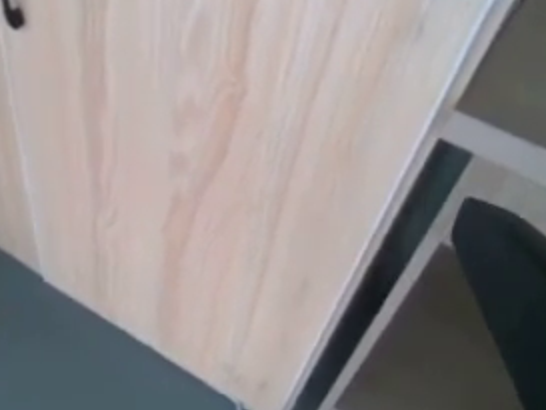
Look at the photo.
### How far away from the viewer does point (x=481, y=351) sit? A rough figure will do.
103 cm

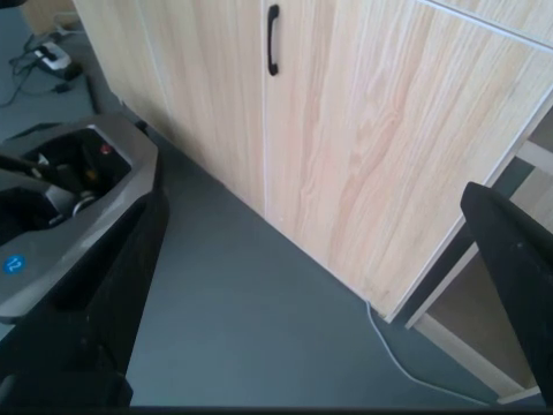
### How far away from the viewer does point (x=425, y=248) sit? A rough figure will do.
70 cm

